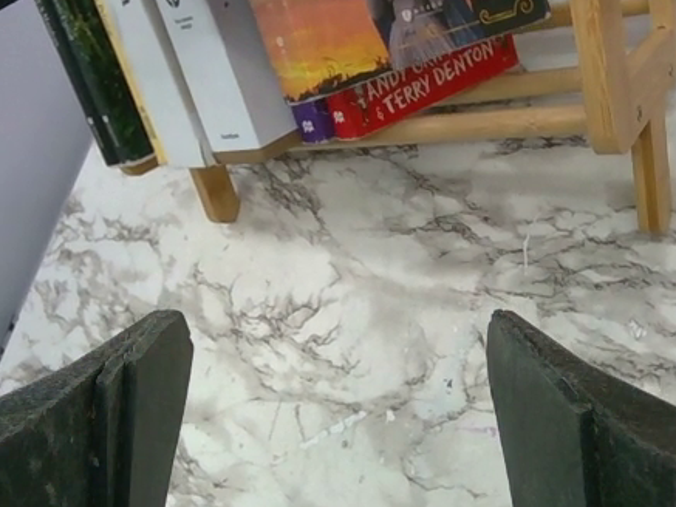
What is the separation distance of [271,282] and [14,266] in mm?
406

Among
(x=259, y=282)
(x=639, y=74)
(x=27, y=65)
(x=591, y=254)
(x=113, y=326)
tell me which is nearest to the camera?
(x=639, y=74)

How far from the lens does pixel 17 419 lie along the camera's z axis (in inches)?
3.46

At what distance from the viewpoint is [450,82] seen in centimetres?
38.6

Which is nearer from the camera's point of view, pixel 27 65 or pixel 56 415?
pixel 56 415

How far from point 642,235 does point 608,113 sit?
126 millimetres

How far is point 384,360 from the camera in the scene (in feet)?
1.466

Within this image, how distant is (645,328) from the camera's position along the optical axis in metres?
0.355

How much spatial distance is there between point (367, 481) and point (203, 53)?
10.88 inches

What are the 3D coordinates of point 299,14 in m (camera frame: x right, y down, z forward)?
(-0.017, -0.103, 0.289)

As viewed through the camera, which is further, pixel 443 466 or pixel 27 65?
pixel 27 65

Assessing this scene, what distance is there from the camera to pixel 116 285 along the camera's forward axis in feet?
2.121

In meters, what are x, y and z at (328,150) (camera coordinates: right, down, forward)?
(-0.007, -0.082, 0.531)

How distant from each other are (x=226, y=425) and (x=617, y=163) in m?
0.334

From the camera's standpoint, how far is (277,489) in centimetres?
46.9

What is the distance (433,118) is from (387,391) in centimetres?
18.2

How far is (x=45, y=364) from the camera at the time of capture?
680mm

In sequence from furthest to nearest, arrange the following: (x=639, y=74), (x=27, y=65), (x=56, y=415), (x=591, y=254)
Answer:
(x=27, y=65) → (x=591, y=254) → (x=639, y=74) → (x=56, y=415)

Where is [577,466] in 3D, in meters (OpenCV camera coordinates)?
(0.031, 0.027, 0.086)

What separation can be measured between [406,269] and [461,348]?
0.229 feet

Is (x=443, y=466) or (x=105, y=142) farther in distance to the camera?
(x=105, y=142)

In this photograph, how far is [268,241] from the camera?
21.40 inches

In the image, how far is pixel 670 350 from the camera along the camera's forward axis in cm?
34.4
